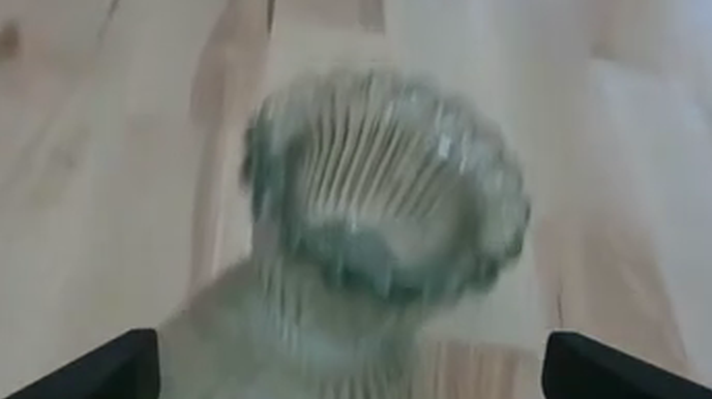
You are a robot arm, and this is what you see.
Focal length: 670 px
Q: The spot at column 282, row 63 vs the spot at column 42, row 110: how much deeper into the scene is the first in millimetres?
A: Depth difference is 41 millimetres.
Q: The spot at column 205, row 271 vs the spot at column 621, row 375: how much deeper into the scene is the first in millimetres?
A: Depth difference is 83 millimetres.
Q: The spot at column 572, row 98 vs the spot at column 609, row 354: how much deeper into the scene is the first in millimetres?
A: Depth difference is 166 millimetres.
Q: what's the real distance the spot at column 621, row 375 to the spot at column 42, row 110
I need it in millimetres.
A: I get 168 millimetres.
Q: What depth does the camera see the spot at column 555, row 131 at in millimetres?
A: Close to 247 millimetres.
